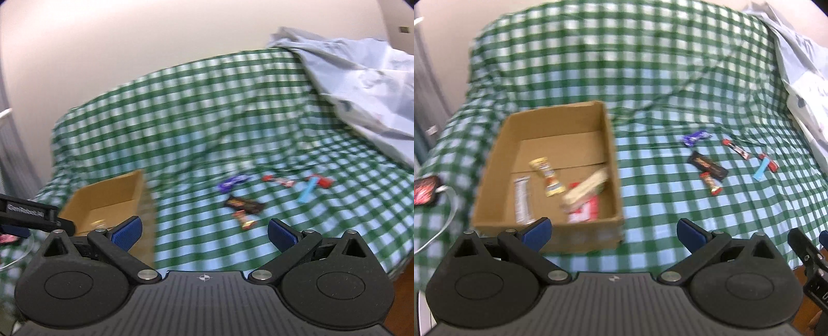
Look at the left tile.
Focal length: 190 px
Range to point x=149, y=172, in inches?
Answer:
approx. 29.3 inches
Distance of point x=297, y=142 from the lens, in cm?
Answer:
approx. 69.2 centimetres
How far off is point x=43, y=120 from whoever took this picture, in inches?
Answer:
approx. 30.7 inches
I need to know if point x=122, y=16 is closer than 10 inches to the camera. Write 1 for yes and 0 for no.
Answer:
0
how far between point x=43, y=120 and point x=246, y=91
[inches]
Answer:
approx. 42.7 inches
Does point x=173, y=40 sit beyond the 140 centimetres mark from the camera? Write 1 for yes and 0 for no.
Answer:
0
